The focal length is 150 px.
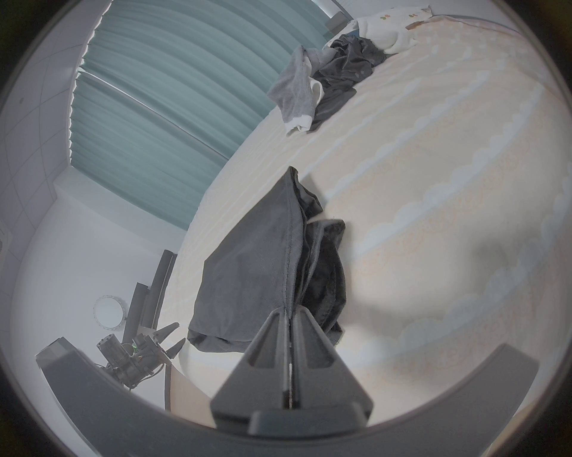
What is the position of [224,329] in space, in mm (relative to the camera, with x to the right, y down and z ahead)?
(-81, 134, 175)

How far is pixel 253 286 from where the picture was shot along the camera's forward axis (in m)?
0.17

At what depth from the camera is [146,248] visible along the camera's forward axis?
2017mm

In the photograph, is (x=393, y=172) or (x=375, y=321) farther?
(x=393, y=172)

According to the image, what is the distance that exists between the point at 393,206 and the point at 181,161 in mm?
2102

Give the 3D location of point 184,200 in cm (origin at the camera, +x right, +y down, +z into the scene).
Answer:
(-147.5, -41.2, 200.0)

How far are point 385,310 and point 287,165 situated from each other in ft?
0.93

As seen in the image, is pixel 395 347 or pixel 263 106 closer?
pixel 395 347

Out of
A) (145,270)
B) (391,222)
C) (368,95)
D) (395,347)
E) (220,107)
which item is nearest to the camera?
(395,347)

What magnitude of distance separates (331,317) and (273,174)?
0.29 metres

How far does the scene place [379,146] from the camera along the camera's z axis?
145mm

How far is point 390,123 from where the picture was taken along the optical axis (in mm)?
143

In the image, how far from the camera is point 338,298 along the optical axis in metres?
0.11

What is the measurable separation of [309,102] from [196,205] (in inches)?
90.15

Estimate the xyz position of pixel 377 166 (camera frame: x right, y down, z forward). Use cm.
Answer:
(9.5, -6.4, 13.8)

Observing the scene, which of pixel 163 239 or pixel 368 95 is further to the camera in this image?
pixel 163 239

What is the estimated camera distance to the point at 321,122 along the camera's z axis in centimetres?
26.9

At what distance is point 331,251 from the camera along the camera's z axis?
12.0 cm

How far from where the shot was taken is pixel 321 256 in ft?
0.40

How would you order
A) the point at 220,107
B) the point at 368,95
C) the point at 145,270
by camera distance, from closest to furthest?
the point at 368,95 → the point at 220,107 → the point at 145,270

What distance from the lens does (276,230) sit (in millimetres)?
185

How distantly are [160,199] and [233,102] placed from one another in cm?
174.6

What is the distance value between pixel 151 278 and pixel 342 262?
9.837 ft
